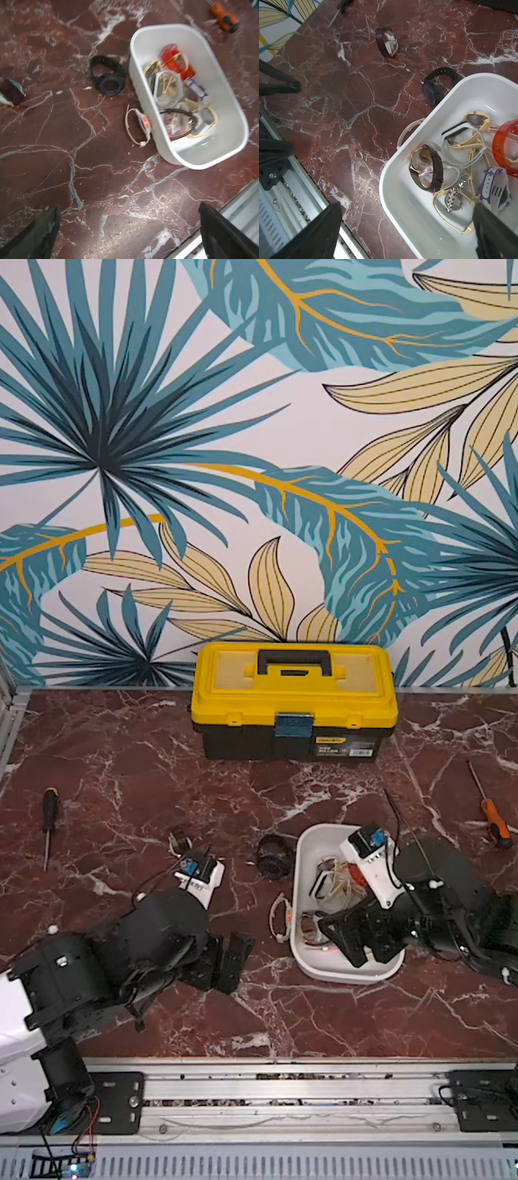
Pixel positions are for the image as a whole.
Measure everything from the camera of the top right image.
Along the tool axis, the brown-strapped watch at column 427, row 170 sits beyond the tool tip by 12.0 cm.
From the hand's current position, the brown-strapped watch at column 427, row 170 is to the right.
